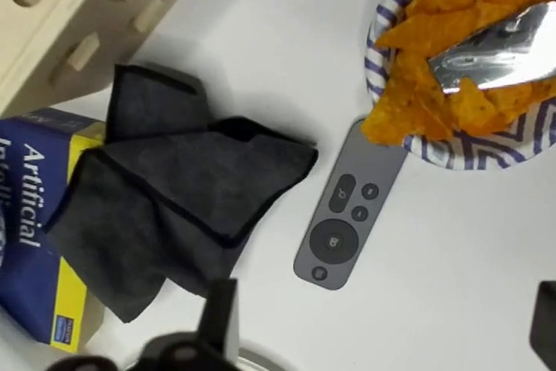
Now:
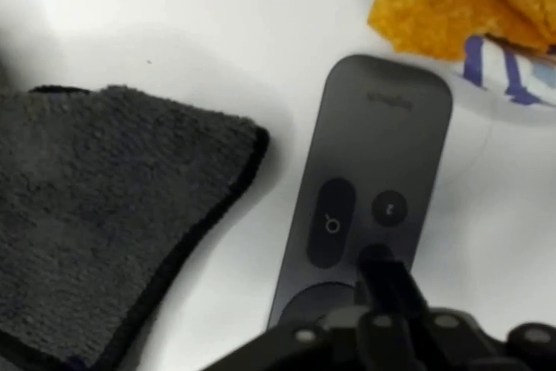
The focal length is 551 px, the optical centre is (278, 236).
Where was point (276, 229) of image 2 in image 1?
[317, 190]
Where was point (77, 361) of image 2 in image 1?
[226, 235]
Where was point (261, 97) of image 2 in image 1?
[320, 130]
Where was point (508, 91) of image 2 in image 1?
[422, 157]
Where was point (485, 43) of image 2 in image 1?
[414, 137]
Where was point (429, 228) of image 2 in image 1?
[389, 202]
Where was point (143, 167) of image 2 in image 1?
[262, 169]
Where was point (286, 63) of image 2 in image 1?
[334, 116]
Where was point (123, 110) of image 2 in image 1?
[258, 148]
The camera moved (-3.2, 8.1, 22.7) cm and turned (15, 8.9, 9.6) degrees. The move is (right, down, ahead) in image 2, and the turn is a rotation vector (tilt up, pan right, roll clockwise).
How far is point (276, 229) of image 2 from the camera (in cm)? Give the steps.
In image 1: (317, 190)
Lens distortion: small
Without the rotation = (317, 190) rotated by (-15, -8.9, -9.6) degrees = (235, 336)
Shift in y = 336 - 229 = 107 px
Pixels from centre = 336 - 236 = 100 px
Depth = (focal length * move down - pixels from centre * move ahead) / shift = (551 * 8.1 - 100 * 22.7) / 107 = (4463.1 - 2270) / 107 = 2193.1 / 107 = 20.5 cm
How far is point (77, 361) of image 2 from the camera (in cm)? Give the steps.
In image 1: (226, 235)
Lens distortion: small
Without the rotation = (226, 235) rotated by (-15, -8.9, -9.6) degrees = (147, 401)
Shift in x = 147 - 77 = 70 px
Pixels from centre = 147 - 278 = -131 px
Depth = (focal length * move right - pixels from centre * move ahead) / shift = (551 * (-3.2) - (-131) * 22.7) / 70 = (-1763.2 - (-2973.7)) / 70 = 1210.5 / 70 = 17.3 cm
